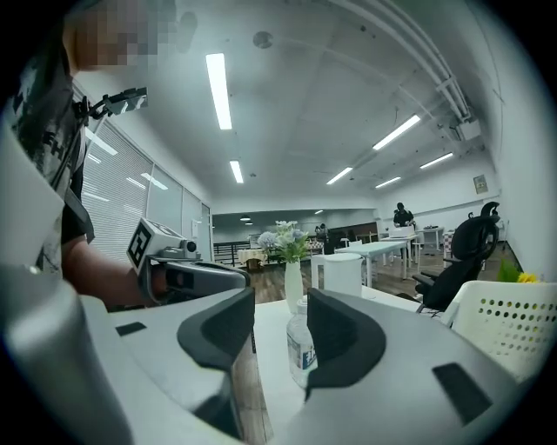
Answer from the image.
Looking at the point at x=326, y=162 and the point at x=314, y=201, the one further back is the point at x=314, y=201.
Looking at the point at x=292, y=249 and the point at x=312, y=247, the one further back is the point at x=312, y=247.
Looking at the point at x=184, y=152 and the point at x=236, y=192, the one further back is the point at x=236, y=192.
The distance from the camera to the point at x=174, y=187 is 2.25 meters.
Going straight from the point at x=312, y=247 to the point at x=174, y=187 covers 4.26 meters.
